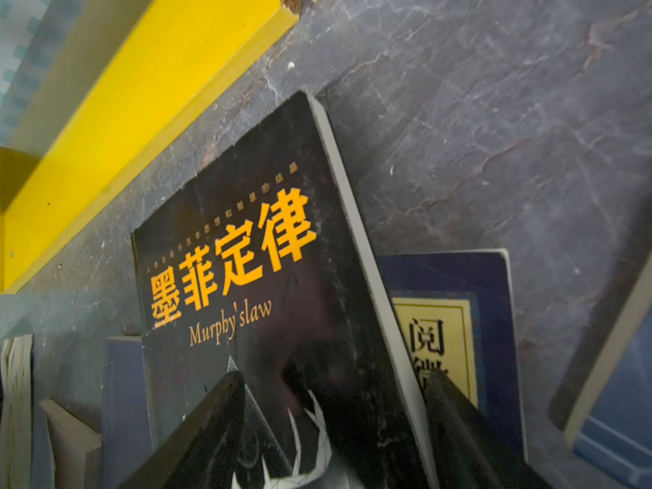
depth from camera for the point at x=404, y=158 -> 0.112 m
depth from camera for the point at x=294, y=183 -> 0.107 m
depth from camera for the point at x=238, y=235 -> 0.122 m
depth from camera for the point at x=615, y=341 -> 0.074 m
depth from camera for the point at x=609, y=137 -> 0.080 m
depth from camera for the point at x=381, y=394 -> 0.084 m
